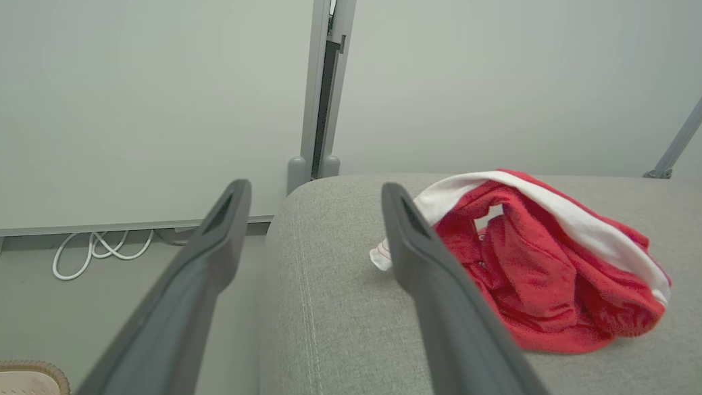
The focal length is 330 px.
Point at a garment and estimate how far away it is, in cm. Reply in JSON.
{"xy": [565, 273], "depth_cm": 22.1}
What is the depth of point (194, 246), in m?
0.079
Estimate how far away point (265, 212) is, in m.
0.789
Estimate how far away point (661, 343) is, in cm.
25.3
